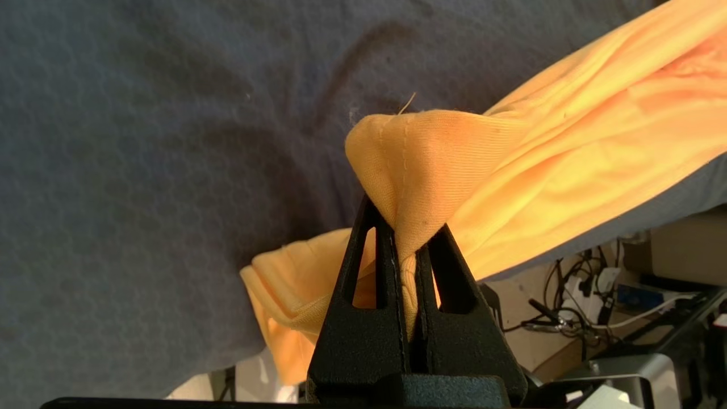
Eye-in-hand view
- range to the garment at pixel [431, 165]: 9.5 cm.
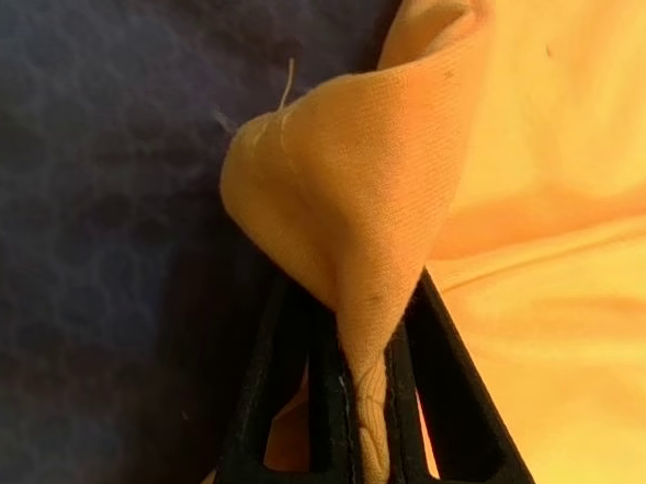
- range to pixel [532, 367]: 16.8 cm.
